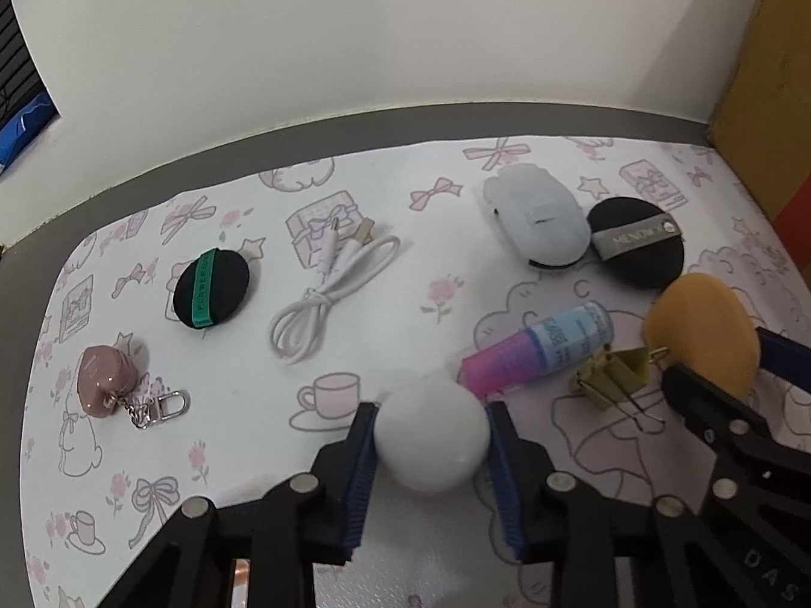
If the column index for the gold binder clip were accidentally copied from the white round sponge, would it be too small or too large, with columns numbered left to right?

Too small

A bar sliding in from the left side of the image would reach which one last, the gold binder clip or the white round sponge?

The gold binder clip

